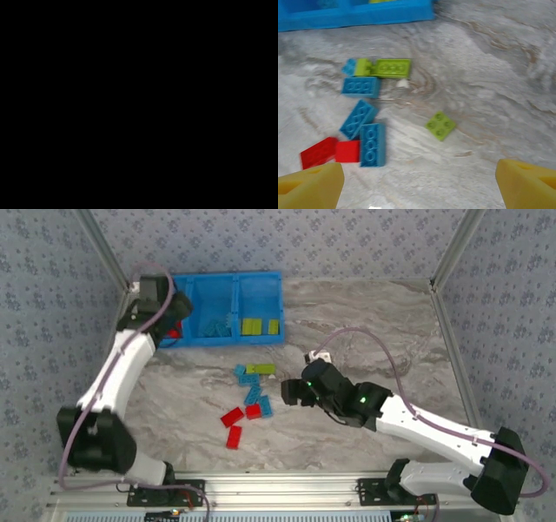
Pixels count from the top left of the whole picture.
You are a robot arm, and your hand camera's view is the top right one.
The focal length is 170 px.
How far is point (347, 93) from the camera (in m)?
0.29
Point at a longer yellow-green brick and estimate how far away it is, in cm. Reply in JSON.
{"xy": [391, 68], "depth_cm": 29.6}
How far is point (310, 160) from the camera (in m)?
0.28
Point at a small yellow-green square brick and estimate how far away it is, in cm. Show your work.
Pixel: (441, 125)
Edge pixels: (431, 117), (449, 133)
Apparent span = sqrt((449 - 431)^2 + (133 - 117)^2) = 24 px
Physical span: about 3.2 cm
Distance = focal length * physical span / apparent span = 170 * 3.2 / 24 = 22.7 cm
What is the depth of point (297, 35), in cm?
40.8
